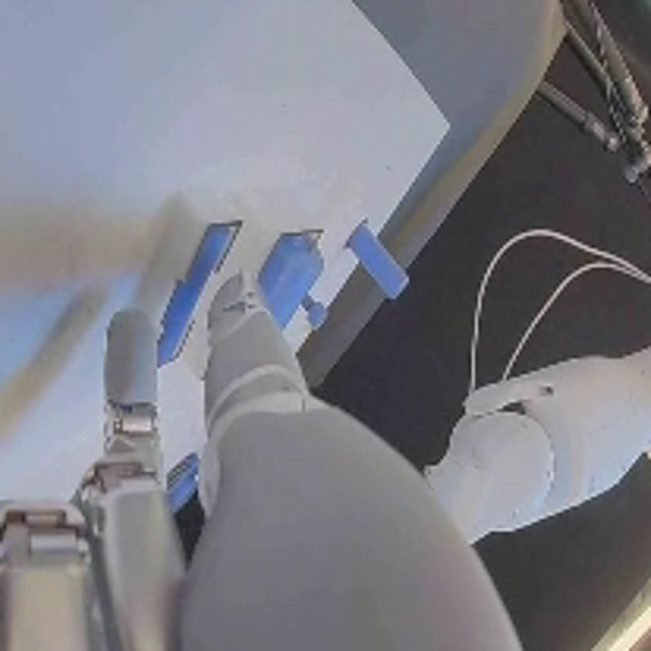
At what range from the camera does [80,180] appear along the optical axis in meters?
0.084

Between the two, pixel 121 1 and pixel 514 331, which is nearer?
pixel 121 1

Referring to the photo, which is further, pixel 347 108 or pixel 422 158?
pixel 422 158

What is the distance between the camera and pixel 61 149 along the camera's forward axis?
75 mm

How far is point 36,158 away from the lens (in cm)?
7.1

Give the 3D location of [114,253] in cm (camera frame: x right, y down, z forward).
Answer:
(-5.7, -1.8, 10.9)

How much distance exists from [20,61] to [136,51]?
0.026 m

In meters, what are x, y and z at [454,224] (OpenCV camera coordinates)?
(0.234, -0.149, 0.774)

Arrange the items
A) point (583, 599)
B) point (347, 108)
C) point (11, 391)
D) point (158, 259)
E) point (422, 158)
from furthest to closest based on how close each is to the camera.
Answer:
point (583, 599) → point (422, 158) → point (347, 108) → point (158, 259) → point (11, 391)

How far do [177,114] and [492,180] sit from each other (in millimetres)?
741

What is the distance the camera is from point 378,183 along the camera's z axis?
278 mm

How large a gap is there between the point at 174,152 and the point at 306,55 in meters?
0.052

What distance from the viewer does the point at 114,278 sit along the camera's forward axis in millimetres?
116

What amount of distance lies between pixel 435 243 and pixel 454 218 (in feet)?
0.165

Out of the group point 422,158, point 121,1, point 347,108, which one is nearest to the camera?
point 121,1

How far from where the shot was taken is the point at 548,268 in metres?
0.764

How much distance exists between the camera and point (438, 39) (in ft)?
0.685

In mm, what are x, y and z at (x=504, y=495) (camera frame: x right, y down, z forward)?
(162, 109, 352)

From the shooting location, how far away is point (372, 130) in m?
0.212

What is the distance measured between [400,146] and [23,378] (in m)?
0.234

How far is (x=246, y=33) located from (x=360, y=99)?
8.6 centimetres

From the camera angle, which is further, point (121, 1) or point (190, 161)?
point (190, 161)

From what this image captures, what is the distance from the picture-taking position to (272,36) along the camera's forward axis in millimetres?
111
